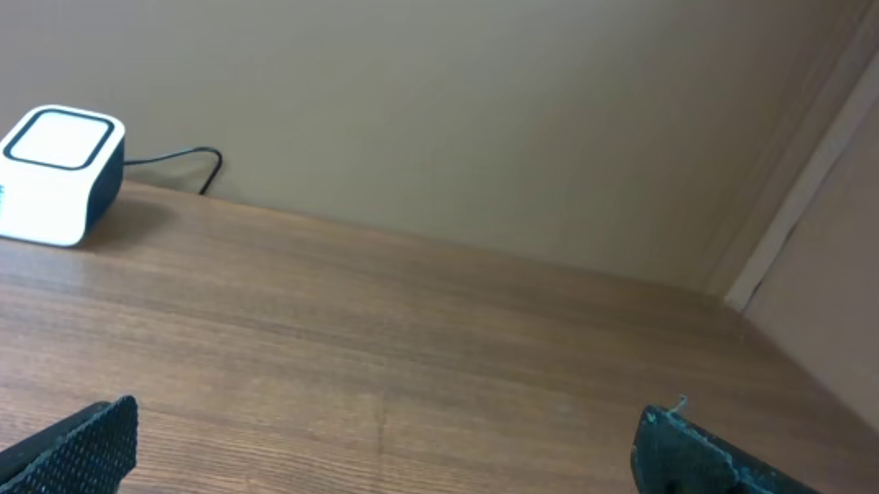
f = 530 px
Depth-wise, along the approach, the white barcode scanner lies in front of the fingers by 35 cm.
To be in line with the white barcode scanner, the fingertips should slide 28 cm to the left.
